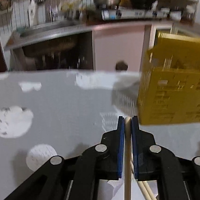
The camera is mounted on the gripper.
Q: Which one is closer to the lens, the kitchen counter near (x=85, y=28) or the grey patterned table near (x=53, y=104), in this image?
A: The grey patterned table
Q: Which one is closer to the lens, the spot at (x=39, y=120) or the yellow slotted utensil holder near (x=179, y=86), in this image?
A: The yellow slotted utensil holder near (x=179, y=86)
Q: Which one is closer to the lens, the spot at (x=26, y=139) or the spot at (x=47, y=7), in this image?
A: The spot at (x=26, y=139)
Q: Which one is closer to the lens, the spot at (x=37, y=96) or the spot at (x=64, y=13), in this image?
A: The spot at (x=37, y=96)
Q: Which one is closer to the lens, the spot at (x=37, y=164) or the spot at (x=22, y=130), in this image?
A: The spot at (x=37, y=164)
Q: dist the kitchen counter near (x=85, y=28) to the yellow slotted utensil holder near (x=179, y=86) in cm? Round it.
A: 86 centimetres
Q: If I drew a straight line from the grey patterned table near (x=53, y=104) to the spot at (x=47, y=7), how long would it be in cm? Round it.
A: 122 centimetres
